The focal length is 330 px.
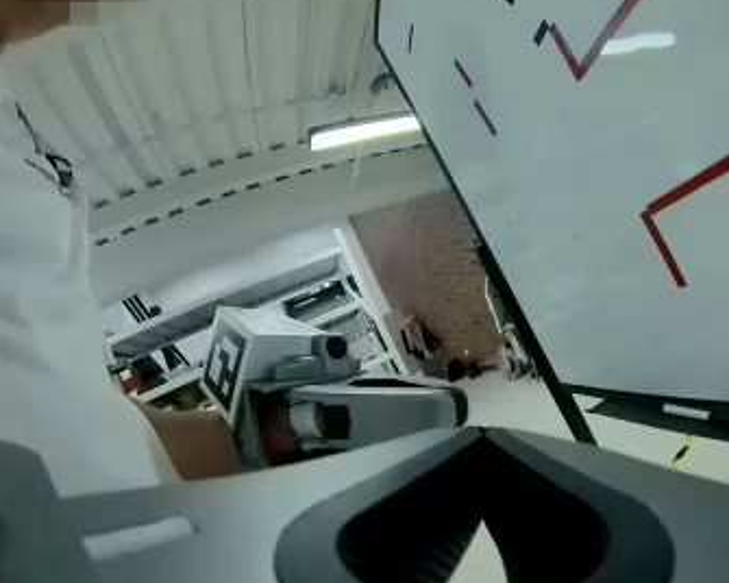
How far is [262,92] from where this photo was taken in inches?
93.09

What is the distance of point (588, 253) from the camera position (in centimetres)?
31.7

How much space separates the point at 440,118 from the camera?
0.553 metres

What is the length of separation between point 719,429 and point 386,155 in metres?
3.835

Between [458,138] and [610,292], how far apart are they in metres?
0.370

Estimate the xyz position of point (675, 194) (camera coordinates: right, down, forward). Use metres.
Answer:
(0.240, -0.077, 0.174)

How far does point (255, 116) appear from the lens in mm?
2626

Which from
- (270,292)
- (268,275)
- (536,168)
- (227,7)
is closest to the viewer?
(536,168)

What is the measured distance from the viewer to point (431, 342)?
6.434 meters

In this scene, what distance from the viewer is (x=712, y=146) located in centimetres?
12.7

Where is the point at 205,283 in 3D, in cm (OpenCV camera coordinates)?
(-171.8, -6.4, 366.8)

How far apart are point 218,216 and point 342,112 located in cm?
170.4

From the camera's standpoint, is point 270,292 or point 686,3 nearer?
point 686,3

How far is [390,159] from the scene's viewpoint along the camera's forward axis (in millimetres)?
3624

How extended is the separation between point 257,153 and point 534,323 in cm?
323.3

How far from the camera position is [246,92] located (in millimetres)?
2345

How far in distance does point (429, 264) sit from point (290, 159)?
3.151 m

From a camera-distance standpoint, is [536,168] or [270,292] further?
[270,292]

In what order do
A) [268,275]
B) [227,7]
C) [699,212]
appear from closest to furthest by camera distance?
[699,212]
[227,7]
[268,275]

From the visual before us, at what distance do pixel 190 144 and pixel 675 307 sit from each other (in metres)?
3.349

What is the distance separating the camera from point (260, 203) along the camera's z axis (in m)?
3.588

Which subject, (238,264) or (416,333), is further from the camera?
(416,333)

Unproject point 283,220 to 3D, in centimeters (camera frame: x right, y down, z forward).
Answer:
(-87.6, -73.6, 362.6)
